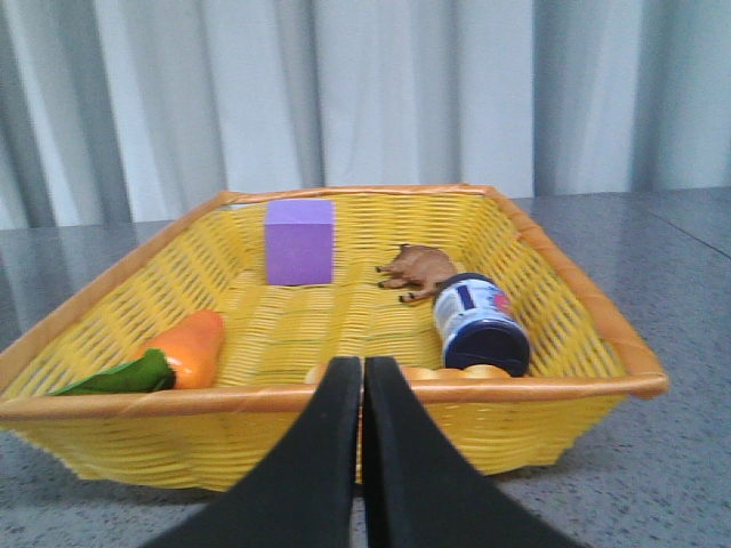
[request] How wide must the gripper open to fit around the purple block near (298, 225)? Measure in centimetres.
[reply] 5.7 centimetres
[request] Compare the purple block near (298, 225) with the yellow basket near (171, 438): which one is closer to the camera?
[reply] The yellow basket
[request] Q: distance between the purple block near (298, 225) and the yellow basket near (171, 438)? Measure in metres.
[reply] 0.263 metres
